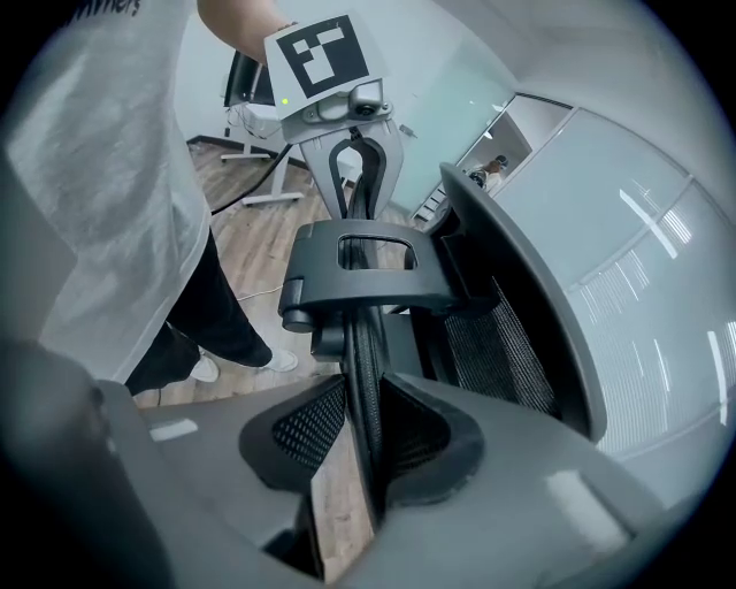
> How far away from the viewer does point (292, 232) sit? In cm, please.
Approximately 147 cm
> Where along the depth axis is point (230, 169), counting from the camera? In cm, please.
Approximately 146 cm
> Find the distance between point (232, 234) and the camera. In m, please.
Approximately 1.15 m
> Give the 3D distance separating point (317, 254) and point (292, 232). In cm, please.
Approximately 159 cm
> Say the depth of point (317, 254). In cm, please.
Approximately 11 cm
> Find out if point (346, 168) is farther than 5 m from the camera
Nope
